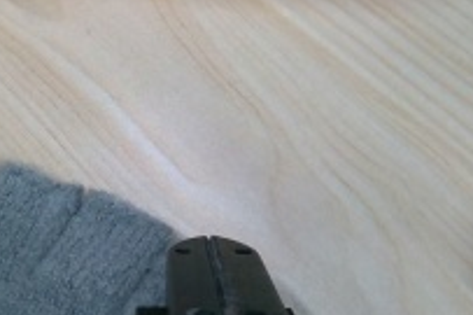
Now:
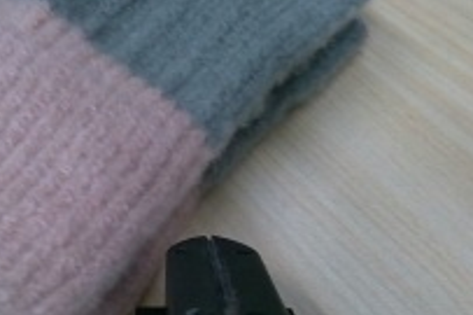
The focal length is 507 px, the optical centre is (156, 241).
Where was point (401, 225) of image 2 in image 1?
out of view
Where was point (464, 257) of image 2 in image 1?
out of view
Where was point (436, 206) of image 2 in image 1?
out of view
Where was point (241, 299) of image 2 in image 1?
on the gripper
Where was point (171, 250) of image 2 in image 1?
on the gripper
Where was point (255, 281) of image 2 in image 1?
on the gripper
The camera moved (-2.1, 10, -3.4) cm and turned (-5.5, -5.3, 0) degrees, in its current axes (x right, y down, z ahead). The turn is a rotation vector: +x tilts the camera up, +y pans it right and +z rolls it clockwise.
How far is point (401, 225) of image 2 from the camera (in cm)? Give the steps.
Match in image 1: out of view, so can't triangulate
Depth by eye ≈ 12.0 cm
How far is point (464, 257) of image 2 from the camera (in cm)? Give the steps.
Match in image 1: out of view, so can't triangulate
Depth by eye ≈ 11.6 cm
